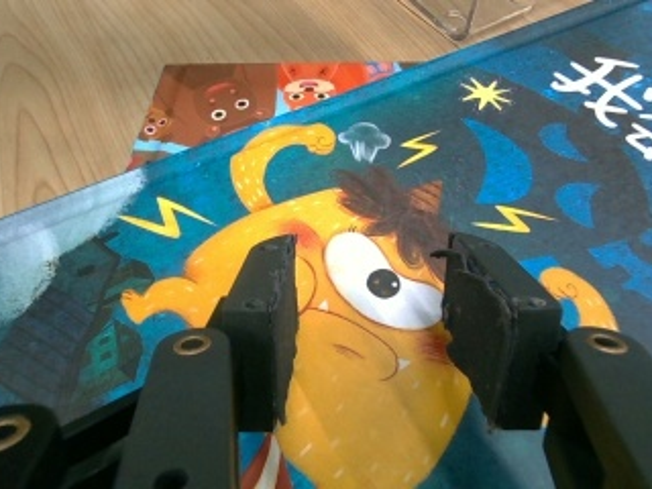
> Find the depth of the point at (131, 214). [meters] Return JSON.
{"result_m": 0.13}
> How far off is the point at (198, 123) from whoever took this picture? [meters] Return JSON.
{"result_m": 0.16}
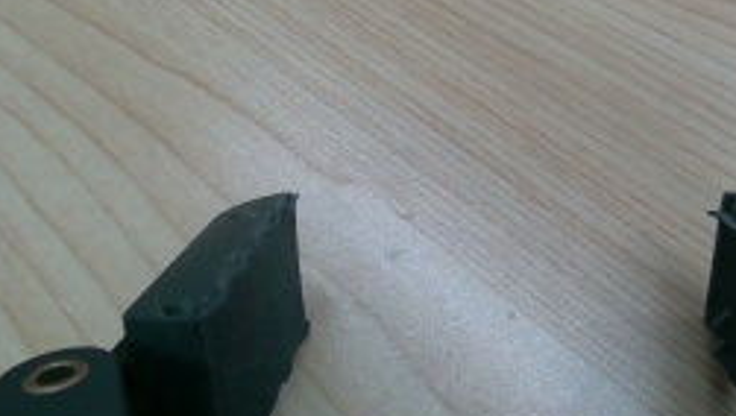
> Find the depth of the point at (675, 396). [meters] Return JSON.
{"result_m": 0.09}
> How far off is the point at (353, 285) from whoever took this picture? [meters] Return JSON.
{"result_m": 0.11}
